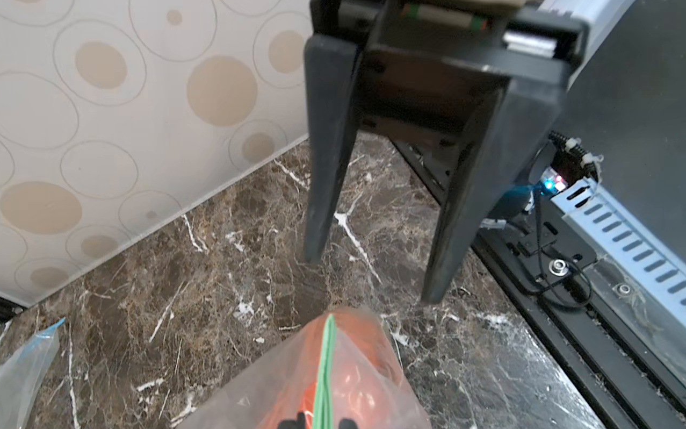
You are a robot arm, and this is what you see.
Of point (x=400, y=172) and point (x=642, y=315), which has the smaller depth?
point (x=642, y=315)
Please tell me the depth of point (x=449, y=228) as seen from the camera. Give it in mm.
140
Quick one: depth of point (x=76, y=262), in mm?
625
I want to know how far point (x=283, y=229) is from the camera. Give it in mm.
488
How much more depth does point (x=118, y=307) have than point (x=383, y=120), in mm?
325
